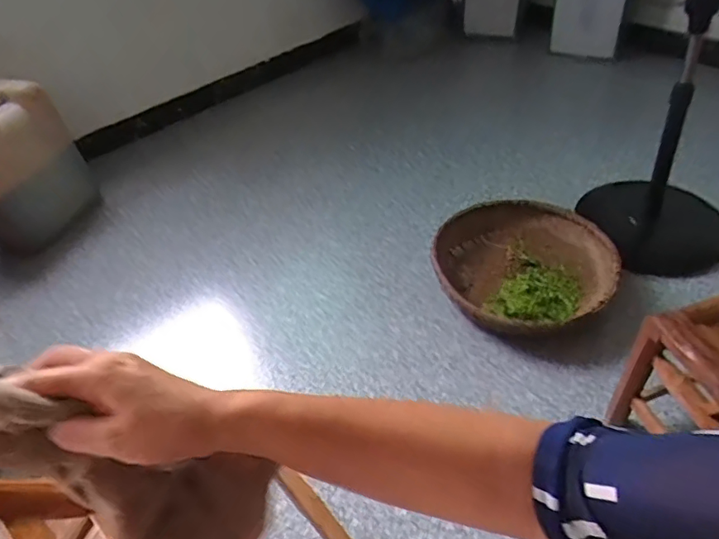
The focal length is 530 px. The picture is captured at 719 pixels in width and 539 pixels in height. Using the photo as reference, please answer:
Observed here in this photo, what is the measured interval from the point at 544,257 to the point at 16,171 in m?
1.39

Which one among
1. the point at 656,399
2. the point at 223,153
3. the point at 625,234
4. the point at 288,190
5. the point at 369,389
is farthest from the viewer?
the point at 223,153

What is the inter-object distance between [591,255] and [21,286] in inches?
58.13

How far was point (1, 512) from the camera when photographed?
1.167 ft

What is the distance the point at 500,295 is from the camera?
1208 mm

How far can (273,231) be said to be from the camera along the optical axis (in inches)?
59.89

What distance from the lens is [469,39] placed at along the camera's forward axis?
2.29 meters

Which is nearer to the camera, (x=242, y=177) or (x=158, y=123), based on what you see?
(x=242, y=177)

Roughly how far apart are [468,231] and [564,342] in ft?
1.20

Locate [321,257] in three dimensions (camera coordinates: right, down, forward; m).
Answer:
(-0.102, -0.032, 1.424)

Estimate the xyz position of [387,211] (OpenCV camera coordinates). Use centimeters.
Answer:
(8.0, -16.9, 152.8)

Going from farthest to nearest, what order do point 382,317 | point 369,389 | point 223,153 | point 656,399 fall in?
1. point 223,153
2. point 382,317
3. point 369,389
4. point 656,399

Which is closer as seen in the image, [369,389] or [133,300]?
[369,389]

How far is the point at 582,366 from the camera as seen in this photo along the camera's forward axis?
3.501ft

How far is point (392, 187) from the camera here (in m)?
1.61

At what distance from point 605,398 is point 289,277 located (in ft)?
2.56

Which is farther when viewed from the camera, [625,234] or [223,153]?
[223,153]

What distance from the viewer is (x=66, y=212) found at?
62.38 inches

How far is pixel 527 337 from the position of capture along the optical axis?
3.671 ft

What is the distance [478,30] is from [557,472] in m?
2.25

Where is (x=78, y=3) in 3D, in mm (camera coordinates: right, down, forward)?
(-835, -788, 1562)

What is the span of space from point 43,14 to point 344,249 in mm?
1148

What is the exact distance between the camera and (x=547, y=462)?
31.2 cm
